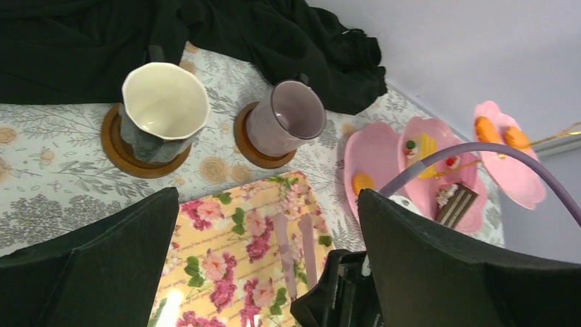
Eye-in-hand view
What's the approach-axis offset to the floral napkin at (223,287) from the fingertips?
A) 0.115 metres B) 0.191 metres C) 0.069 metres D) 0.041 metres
D
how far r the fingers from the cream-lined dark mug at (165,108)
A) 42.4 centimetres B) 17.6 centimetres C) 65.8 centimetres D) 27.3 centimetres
D
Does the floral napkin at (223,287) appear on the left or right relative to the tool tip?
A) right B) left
B
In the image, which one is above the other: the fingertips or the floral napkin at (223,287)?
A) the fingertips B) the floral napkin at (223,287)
A
